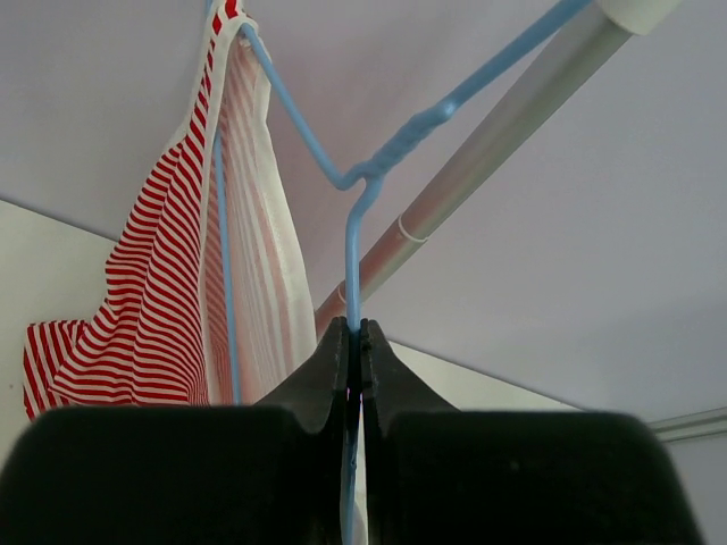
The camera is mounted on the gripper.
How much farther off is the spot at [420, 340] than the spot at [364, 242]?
approx. 0.165 m

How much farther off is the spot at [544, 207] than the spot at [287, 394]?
approx. 0.299 m

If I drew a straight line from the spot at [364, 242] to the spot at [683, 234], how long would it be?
approx. 0.293 m

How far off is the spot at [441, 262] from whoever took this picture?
approx. 0.474 m

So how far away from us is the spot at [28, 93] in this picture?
approx. 0.368 m

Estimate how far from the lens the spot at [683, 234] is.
approx. 0.389 m

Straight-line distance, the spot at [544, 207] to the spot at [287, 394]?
approx. 0.355 m

